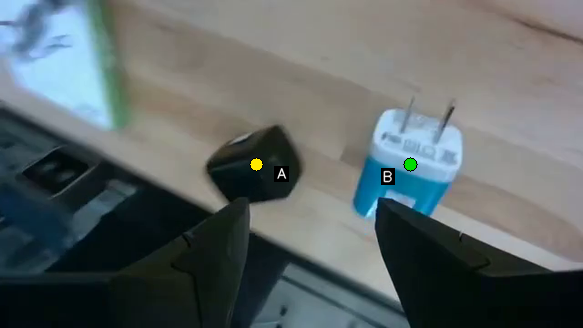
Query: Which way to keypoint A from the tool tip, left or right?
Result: Left
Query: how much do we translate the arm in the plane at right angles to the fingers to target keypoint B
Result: Right 35 mm and up 16 mm
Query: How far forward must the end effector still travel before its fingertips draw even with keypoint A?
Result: 39 mm
